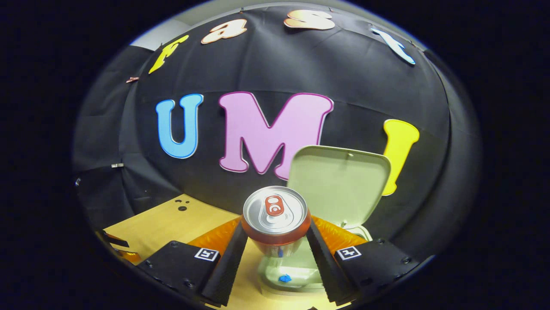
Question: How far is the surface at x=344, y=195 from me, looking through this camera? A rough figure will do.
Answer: 0.22 meters

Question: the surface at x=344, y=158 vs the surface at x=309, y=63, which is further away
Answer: the surface at x=309, y=63

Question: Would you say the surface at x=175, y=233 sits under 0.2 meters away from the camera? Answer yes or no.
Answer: no

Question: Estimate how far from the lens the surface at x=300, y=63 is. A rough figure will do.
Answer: 0.30 meters

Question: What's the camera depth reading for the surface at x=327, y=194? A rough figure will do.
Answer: 0.23 meters

